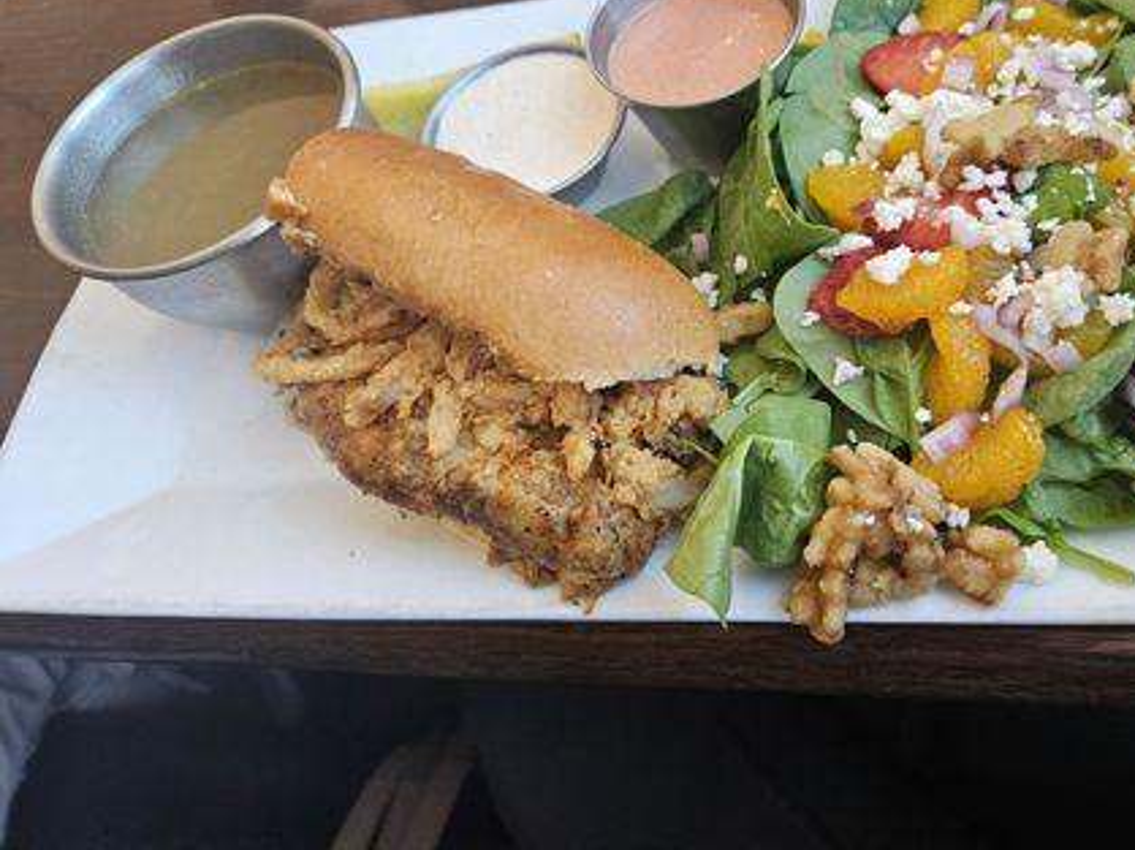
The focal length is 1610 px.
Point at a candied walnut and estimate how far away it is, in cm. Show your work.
Pixel: (867, 541)
Edge pixels: (815, 636), (908, 468)
Span in the image = sqrt((908 - 815)^2 + (636 - 468)^2) = 192 px
True span ≈ 4.2 cm
Depth = focal length * true span / span in the image = 1610 * 4.2 / 192 = 35.2 cm
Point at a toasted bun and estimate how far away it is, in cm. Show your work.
Pixel: (495, 262)
Edge pixels: (289, 169), (718, 354)
Span in the image = sqrt((718 - 289)^2 + (354 - 169)^2) = 467 px
True span ≈ 11.2 cm
Depth = focal length * true span / span in the image = 1610 * 11.2 / 467 = 38.6 cm
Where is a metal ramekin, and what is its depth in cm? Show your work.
Pixel: (123, 109)
Edge pixels: (139, 300), (243, 17)
Span in the image = sqrt((243 - 139)^2 + (300 - 17)^2) = 302 px
True span ≈ 8.4 cm
Depth = focal length * true span / span in the image = 1610 * 8.4 / 302 = 44.8 cm
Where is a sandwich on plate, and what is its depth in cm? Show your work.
Pixel: (490, 359)
Edge pixels: (278, 180), (674, 517)
Span in the image = sqrt((674 - 278)^2 + (517 - 180)^2) = 520 px
True span ≈ 12.5 cm
Depth = focal length * true span / span in the image = 1610 * 12.5 / 520 = 38.7 cm
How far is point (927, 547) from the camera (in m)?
0.348
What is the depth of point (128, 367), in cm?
45.7
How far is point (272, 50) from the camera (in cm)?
47.1
